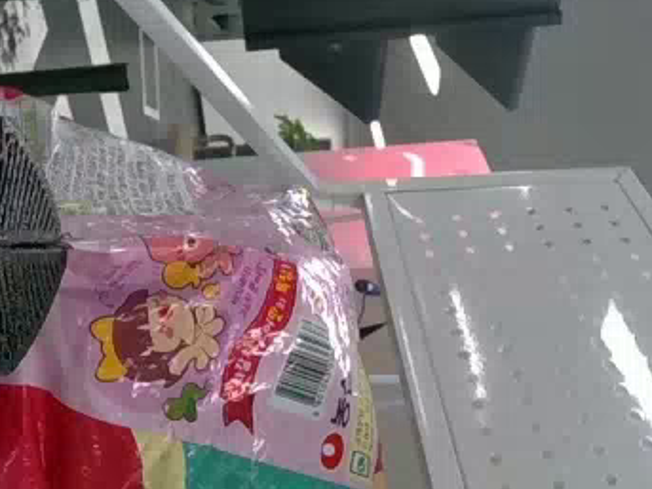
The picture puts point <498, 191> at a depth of 50.7 centimetres.
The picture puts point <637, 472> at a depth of 35.0 centimetres.
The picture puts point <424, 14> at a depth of 160.2 centimetres.
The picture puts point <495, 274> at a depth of 44.6 centimetres.
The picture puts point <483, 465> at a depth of 35.2 centimetres.
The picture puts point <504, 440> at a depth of 36.2 centimetres.
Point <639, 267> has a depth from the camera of 45.4 centimetres.
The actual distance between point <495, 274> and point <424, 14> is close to 126.9 centimetres.
